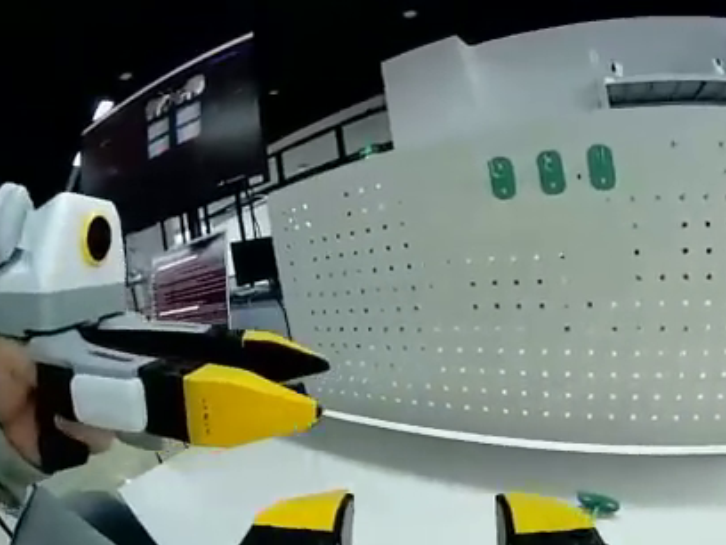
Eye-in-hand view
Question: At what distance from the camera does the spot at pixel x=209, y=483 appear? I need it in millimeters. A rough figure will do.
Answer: roughly 429 millimetres

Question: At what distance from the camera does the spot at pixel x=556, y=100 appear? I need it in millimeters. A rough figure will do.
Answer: roughly 2335 millimetres

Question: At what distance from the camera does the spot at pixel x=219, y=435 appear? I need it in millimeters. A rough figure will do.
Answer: roughly 118 millimetres

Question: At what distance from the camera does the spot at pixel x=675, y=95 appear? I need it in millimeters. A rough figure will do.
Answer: roughly 1638 millimetres

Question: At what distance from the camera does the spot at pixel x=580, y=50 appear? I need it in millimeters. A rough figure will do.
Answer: roughly 2135 millimetres

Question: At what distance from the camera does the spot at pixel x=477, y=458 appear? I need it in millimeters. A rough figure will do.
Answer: roughly 389 millimetres

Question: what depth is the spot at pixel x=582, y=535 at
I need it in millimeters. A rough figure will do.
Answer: roughly 58 millimetres

